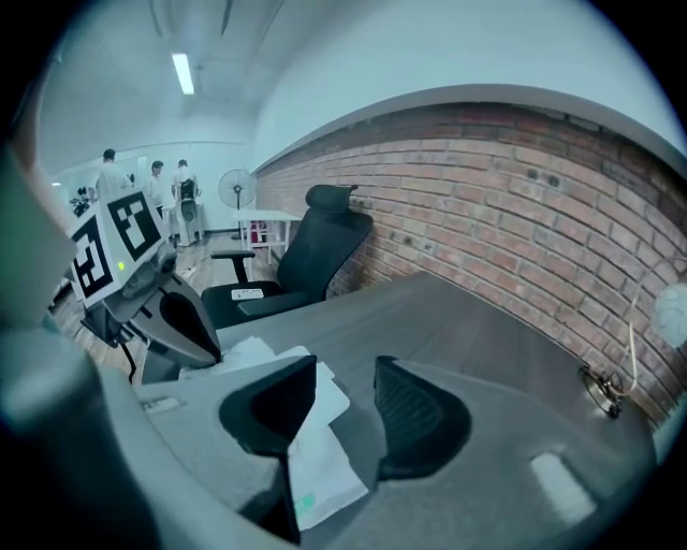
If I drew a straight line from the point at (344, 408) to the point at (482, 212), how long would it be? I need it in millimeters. 660 mm
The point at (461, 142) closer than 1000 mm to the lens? Yes
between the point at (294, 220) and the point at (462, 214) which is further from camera The point at (294, 220)
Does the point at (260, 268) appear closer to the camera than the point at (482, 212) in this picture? No
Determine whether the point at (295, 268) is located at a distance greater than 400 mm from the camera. Yes
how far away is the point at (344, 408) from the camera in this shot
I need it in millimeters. 151 mm
